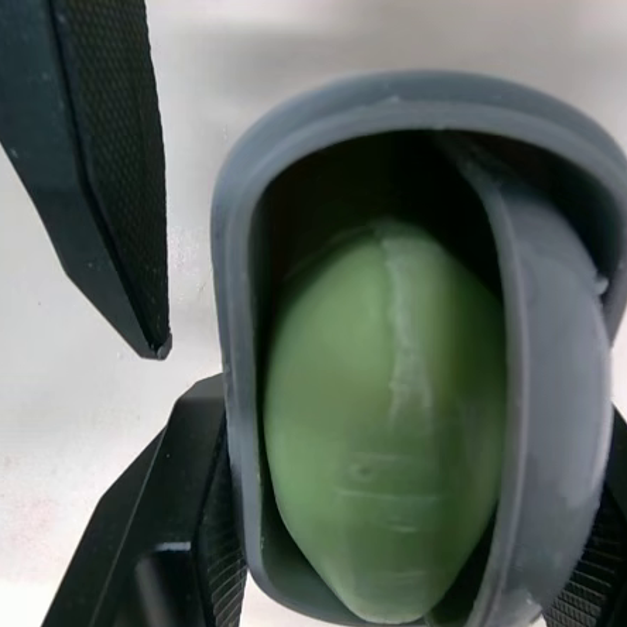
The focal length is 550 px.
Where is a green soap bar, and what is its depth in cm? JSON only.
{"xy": [384, 396], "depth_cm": 5.2}
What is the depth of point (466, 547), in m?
0.058
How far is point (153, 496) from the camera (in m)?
0.060
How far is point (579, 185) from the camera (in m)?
0.065
